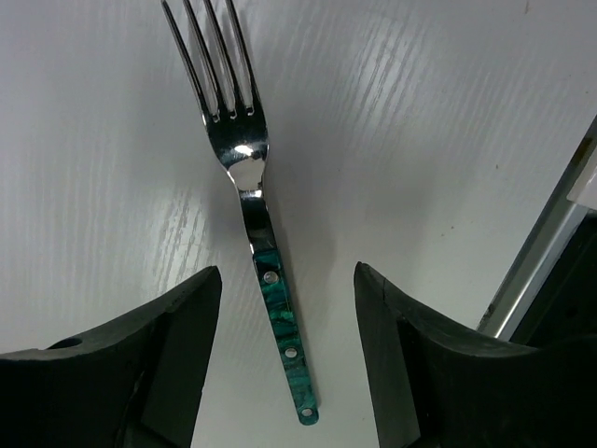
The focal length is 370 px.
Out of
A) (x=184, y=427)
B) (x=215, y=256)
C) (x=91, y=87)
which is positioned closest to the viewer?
(x=184, y=427)

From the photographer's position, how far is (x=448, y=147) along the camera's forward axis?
0.522ft

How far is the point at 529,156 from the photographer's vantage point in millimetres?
163

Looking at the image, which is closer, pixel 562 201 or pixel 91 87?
pixel 91 87

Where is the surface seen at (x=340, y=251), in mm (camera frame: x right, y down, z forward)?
(19, 12, 174)

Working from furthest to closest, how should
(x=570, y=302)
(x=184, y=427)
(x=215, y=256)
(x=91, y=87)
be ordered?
(x=570, y=302)
(x=215, y=256)
(x=91, y=87)
(x=184, y=427)

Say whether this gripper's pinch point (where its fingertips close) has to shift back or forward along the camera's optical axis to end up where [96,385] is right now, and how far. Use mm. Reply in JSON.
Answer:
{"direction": "back", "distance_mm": 91}

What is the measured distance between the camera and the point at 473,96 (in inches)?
5.98

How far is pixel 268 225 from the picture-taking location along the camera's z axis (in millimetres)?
160

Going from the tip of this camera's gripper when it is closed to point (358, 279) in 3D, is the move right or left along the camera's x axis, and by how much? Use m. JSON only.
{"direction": "right", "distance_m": 0.027}

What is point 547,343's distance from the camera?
20.1cm

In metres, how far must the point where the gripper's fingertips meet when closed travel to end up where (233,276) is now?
0.04

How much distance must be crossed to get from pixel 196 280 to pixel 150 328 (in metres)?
0.04

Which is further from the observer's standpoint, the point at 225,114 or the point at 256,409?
the point at 256,409

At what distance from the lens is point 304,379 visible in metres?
0.19

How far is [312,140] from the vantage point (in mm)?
154

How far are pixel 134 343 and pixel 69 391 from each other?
0.073 ft

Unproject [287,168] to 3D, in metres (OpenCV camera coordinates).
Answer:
(-0.005, -0.025, 0.157)

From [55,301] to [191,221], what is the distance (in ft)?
0.26

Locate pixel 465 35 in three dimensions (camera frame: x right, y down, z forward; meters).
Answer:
(0.065, -0.075, 0.143)

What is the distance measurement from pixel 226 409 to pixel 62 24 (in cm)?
19.7

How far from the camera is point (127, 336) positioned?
3.10 inches

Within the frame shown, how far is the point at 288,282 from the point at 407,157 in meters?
0.08

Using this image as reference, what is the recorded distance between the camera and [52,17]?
0.13m

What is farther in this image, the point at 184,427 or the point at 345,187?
the point at 345,187

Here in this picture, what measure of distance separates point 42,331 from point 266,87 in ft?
0.52

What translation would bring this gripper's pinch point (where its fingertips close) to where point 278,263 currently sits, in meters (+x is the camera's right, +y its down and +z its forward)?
(-0.005, -0.003, 0.017)
